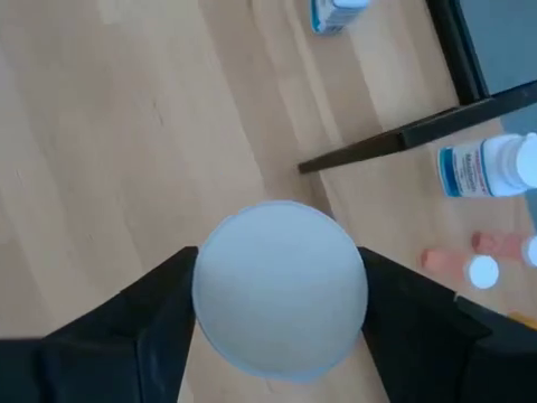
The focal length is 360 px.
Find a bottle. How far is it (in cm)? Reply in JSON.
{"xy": [508, 163], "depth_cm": 27.1}
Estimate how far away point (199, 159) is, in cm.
35.6
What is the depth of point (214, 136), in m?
0.359
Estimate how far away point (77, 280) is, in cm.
33.9
